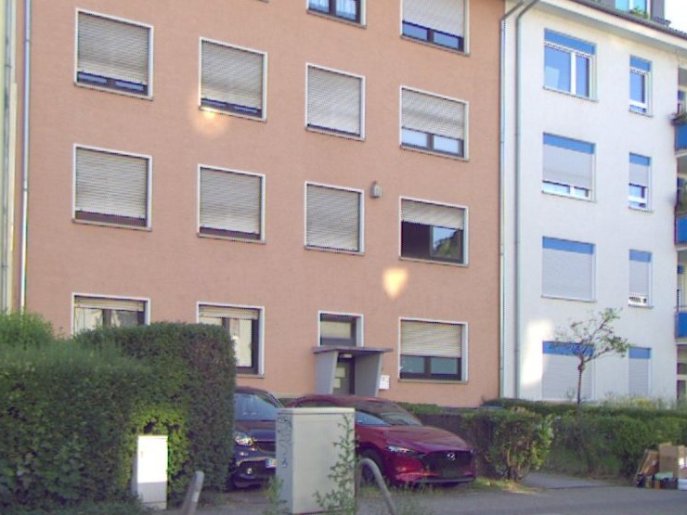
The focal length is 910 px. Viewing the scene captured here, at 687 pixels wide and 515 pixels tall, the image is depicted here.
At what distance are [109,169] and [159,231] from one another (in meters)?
1.65

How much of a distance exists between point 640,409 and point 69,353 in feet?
47.5

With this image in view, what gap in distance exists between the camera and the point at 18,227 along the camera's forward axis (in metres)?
17.8

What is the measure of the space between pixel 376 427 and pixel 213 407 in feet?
11.6

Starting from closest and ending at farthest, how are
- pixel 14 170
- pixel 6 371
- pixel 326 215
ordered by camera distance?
pixel 6 371 → pixel 14 170 → pixel 326 215

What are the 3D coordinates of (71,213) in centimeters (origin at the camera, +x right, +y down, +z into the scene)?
(-563, -88, 1867)

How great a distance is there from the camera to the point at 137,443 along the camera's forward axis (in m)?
10.9

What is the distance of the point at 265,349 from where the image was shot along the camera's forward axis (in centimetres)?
2114

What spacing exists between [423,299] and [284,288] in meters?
4.34

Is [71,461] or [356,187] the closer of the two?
[71,461]

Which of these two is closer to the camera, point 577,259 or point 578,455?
point 578,455

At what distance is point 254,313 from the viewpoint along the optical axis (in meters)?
21.2

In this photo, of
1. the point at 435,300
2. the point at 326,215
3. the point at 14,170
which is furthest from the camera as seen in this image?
the point at 435,300

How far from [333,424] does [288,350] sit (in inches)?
495

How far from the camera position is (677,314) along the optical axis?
30.1 m

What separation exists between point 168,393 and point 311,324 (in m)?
10.8

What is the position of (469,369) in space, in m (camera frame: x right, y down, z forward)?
(3.33, 2.93, 24.99)

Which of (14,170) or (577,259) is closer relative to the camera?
(14,170)

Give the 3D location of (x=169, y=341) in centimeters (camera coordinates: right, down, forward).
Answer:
(-220, 99, 1134)

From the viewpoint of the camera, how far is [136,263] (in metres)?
19.4

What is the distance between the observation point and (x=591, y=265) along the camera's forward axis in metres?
28.3

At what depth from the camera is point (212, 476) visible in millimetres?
12092

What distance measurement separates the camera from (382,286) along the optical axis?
2343 cm
